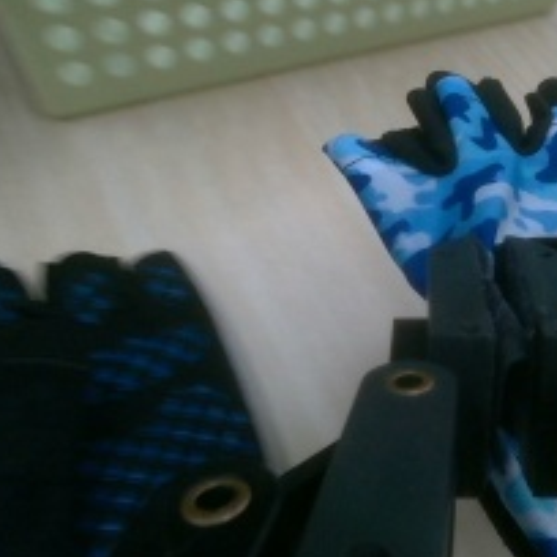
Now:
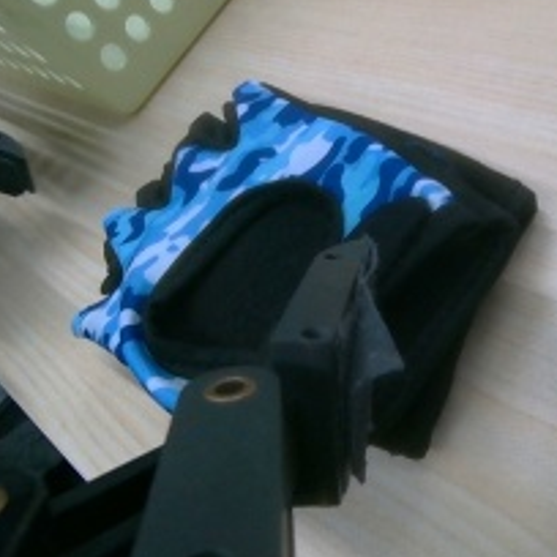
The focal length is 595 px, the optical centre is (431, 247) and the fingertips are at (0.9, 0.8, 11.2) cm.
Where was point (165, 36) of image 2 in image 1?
[140, 82]
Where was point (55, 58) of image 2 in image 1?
[18, 47]
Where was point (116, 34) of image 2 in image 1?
[94, 59]
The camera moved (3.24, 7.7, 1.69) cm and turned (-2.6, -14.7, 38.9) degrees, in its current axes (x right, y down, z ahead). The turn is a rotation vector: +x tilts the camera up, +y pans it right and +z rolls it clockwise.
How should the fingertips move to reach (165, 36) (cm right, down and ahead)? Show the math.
In image 1: (140, 82)
Lens distortion: small
Without the rotation = (140, 82) rotated by (2.6, 14.7, -38.9) degrees = (258, 225)
Shift in y = 225 - 36 = 189 px
Pixels from centre = 225 - 247 = -22 px
Depth = (focal length · move down - pixels from centre · move ahead) / shift = (595 · 7.7 - (-22) · 1.69) / 189 = (4581.5 - (-37.18)) / 189 = 4618.68 / 189 = 24.4 cm
Right of the camera = (x - centre x) · depth / focal length = (165 - 431) · 24.4 / 595 = -10.9 cm
Down from the camera = (y - centre y) · depth / focal length = (36 - 247) · 24.4 / 595 = -8.7 cm
From the fingertips = (right, down, depth) - fingertips = (-10.9, -8.7, 24.4) - (0.9, 0.8, 11.2) = (-11.8, -9.5, 13.2) cm
Between the fingers? no
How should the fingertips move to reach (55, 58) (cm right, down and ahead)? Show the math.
In image 1: (18, 47)
Lens distortion: small
Without the rotation = (18, 47) rotated by (2.6, 14.7, -38.9) degrees = (168, 268)
Shift in y = 268 - 58 = 210 px
Pixels from centre = 268 - 247 = 21 px
Depth = (focal length · move down - pixels from centre · move ahead) / shift = (595 · 7.7 - 21 · 1.69) / 210 = (4581.5 - 35.49) / 210 = 4546.01 / 210 = 21.6 cm
Right of the camera ≈ -13.8 cm
Down from the camera ≈ -6.9 cm
From the fingertips = (right, down, depth) - fingertips = (-13.8, -6.9, 21.6) - (0.9, 0.8, 11.2) = (-14.7, -7.7, 10.4) cm
Between the fingers? no
